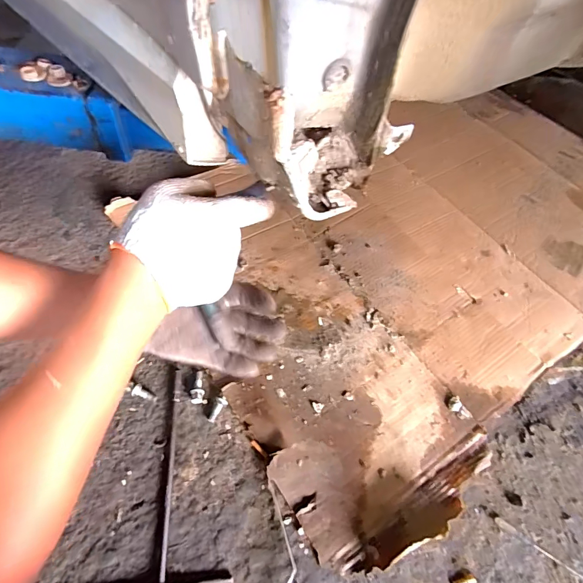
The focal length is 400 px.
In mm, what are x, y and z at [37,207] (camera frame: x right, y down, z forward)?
(-542, -179, 848)

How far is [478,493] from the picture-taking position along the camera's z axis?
58.9cm

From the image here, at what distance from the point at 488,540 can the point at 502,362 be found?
271 millimetres

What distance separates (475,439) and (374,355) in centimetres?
19.9

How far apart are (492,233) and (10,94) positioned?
85.3 centimetres

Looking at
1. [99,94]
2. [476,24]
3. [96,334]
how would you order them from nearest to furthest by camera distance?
[96,334] < [476,24] < [99,94]

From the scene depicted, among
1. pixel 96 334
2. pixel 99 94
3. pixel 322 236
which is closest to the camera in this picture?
pixel 96 334

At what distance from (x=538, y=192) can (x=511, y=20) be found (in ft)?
2.215

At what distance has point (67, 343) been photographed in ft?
0.950

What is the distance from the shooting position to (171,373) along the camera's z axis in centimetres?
65.5

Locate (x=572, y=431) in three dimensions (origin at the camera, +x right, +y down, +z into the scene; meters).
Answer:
(0.456, 0.226, 0.645)

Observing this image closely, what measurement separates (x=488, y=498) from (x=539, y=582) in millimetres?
110

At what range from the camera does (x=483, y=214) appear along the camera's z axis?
865 mm

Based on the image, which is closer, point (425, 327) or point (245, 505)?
point (245, 505)

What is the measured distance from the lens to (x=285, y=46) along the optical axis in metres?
0.281

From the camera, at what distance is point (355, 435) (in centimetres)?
60.6

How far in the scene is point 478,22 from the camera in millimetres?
344

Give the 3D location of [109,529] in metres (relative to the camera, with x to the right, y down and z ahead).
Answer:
(-0.247, 0.322, 0.538)

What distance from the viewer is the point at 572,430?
0.646 m

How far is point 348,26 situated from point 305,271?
501mm

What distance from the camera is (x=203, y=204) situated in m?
0.328

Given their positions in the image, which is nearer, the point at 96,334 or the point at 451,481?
the point at 96,334

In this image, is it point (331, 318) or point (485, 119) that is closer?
point (331, 318)
